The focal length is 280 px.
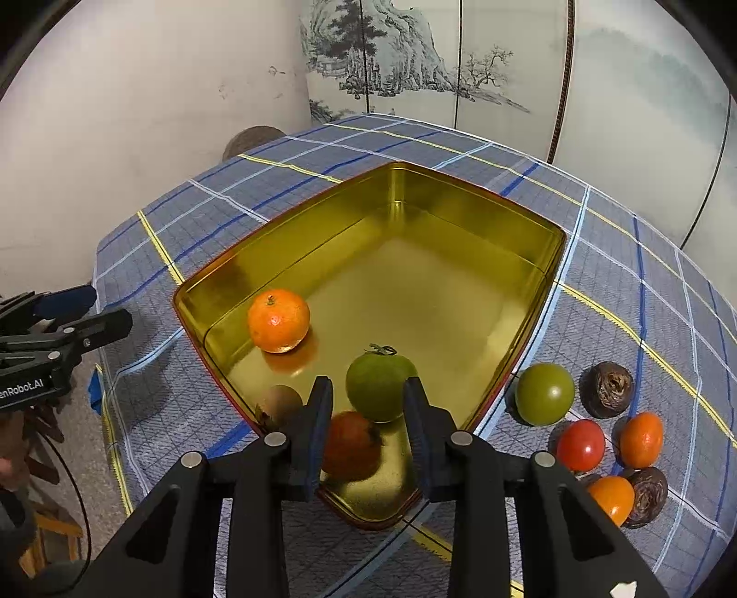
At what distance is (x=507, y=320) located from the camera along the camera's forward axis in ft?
0.606

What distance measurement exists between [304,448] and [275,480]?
1.4cm

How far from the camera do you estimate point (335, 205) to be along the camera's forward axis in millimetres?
224

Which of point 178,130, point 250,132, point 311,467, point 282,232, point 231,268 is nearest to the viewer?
point 311,467

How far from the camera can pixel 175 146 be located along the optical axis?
1052 mm

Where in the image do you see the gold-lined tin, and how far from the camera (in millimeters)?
(461, 203), 233 millimeters

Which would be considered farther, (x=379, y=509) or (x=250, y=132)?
(x=250, y=132)

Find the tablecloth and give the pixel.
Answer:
[613, 295]

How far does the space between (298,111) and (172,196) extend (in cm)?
148.5

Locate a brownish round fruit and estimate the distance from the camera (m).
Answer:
[282, 401], 0.133 m

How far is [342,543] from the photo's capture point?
0.106 metres

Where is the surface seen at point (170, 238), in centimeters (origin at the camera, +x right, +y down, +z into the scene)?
(-24.2, -9.3, 28.1)

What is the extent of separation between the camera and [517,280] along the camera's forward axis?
208 millimetres

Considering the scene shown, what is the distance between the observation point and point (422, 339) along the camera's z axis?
7.05 inches

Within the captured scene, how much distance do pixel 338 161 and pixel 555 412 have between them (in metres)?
0.396

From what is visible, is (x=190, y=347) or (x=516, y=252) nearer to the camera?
(x=190, y=347)

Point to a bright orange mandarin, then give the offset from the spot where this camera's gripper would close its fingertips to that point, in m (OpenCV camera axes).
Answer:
(277,320), offset (-0.051, -0.032, 0.027)

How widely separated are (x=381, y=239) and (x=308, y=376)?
13.6 cm

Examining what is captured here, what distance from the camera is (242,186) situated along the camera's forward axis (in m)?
0.344

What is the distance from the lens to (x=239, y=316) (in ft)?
0.641

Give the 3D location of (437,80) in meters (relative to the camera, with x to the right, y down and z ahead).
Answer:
(0.291, -0.940, 0.832)

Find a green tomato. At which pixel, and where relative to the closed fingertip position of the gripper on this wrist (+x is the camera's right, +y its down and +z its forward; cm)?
(380, 388), offset (0.6, -0.2, -0.1)

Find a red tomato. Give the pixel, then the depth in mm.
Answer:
(581,444), 104 mm
